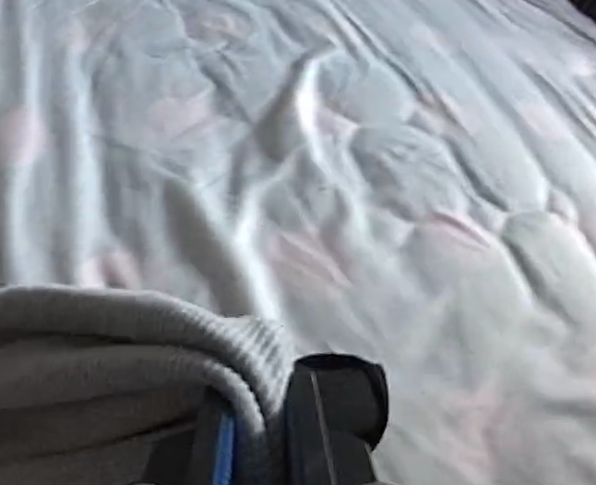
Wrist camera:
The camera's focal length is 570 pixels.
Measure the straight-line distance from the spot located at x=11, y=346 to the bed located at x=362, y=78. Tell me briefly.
That's roughly 0.393 m.
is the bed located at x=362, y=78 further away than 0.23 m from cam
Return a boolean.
True
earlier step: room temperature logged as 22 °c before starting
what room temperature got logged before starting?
it was logged as 22 °c.
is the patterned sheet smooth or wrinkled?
wrinkled
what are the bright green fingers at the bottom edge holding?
the fingers aren't bright green, they're black with a bit of blue, and they're holding grey cloth.
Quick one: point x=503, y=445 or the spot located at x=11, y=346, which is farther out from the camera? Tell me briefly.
It would be point x=503, y=445.
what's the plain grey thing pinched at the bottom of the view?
a piece of ribbed fabric
